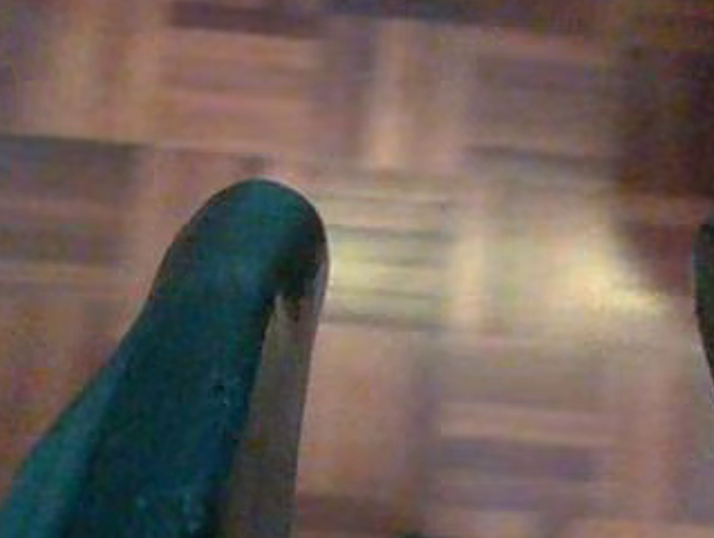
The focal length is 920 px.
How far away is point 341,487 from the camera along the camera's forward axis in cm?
67.8

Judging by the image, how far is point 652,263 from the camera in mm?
691

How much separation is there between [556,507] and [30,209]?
44.4cm

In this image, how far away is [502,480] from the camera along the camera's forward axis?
0.675 m

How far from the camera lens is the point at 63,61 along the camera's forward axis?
0.717 meters

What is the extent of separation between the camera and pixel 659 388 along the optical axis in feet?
2.230

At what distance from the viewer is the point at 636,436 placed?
676 millimetres

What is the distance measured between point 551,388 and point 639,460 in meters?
0.083

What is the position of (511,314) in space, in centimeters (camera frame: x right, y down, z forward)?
(11.6, 3.5, 68.8)

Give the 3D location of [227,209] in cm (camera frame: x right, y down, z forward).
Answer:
(-1.3, -0.6, 9.2)

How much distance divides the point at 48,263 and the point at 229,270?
0.652 meters

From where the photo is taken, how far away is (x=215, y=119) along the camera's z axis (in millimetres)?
705

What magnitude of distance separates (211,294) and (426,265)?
62.2 cm

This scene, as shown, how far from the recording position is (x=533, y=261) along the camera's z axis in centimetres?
69.1

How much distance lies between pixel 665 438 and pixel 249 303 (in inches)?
25.95

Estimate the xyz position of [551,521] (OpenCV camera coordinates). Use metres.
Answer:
(0.142, 0.183, 0.671)

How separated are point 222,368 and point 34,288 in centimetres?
66.4

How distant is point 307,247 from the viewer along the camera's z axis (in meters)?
0.091
